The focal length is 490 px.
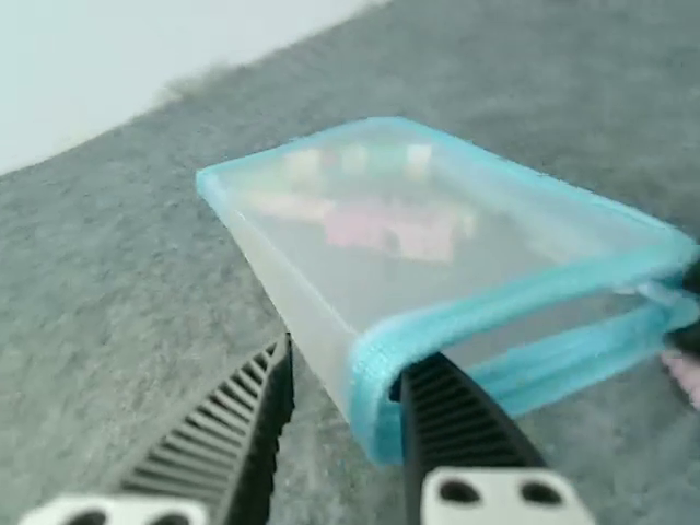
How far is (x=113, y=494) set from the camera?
0.246 feet

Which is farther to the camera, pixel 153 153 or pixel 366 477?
pixel 153 153

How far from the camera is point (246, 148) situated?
0.304 meters

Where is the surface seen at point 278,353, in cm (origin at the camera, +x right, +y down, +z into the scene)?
(-1.7, 2.0, 11.5)

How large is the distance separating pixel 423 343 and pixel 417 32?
28.3cm

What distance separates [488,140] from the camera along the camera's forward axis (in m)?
0.255

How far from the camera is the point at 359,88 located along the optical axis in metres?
0.313

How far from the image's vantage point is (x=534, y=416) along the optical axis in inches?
6.73

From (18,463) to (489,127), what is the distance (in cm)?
27.1

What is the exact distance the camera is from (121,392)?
218 millimetres

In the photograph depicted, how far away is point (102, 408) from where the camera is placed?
0.707ft

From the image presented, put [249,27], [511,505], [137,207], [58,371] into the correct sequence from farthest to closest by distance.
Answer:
[249,27] > [137,207] > [58,371] > [511,505]

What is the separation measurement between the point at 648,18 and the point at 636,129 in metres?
0.093

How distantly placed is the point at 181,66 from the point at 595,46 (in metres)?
0.264

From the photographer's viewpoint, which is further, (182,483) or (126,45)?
(126,45)

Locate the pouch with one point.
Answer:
(416,264)

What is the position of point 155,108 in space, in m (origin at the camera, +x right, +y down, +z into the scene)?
(-0.139, -0.113, 0.355)

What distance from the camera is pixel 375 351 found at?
0.113 meters
